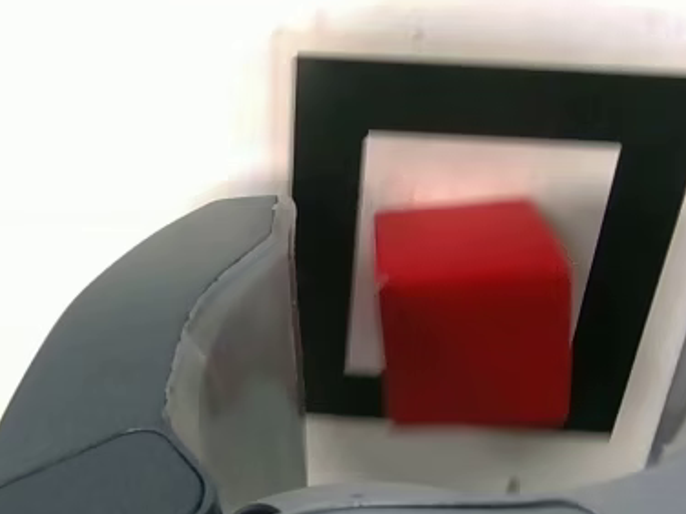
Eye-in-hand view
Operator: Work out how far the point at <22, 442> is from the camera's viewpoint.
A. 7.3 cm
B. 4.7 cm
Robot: A
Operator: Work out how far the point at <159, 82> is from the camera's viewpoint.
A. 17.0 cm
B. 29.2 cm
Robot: A
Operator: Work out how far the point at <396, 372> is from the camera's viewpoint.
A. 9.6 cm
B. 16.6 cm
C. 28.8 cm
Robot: B
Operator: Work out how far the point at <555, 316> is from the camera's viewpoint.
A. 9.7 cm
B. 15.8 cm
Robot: B
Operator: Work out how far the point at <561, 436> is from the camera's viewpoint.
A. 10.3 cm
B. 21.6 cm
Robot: B
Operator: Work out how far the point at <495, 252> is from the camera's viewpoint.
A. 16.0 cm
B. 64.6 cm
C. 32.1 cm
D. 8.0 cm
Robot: A
